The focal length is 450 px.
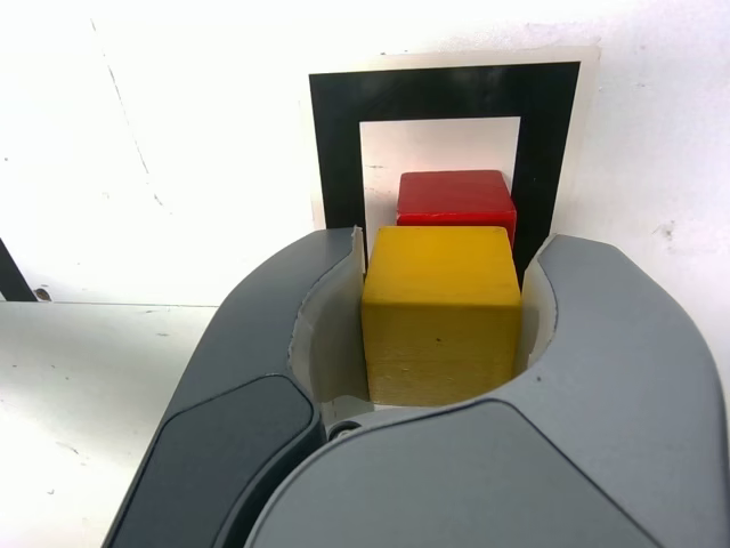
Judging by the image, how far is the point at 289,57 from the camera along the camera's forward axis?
0.539 feet

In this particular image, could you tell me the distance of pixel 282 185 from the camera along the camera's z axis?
19.2cm

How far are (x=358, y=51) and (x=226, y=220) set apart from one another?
9.4 centimetres

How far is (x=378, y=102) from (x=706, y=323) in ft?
0.605

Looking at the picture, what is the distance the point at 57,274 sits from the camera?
234mm

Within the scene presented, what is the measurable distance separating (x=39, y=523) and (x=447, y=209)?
47.1 centimetres

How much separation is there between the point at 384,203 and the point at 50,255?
17.5 centimetres

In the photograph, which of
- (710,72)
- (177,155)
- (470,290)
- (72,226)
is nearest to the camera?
(470,290)

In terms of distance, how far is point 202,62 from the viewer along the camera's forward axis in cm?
16.8

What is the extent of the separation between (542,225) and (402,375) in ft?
0.347

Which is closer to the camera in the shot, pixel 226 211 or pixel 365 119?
pixel 365 119

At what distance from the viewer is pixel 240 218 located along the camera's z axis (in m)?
0.204

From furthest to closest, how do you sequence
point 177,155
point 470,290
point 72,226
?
1. point 72,226
2. point 177,155
3. point 470,290

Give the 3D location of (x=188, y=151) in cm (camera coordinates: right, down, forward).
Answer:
(-7.3, -5.2, 18.8)

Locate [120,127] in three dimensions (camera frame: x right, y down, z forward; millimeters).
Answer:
(-102, -62, 186)

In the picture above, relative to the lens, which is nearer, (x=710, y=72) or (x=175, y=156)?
(x=710, y=72)

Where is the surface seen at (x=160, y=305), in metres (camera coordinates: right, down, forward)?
(-0.108, 0.017, 0.238)

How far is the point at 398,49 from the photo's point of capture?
0.159 meters

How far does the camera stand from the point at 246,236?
0.209 meters

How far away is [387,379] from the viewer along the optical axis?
12.5 centimetres

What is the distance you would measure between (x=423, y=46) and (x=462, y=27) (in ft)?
0.047

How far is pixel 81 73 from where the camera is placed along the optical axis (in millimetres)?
175

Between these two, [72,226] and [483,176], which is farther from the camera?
[72,226]
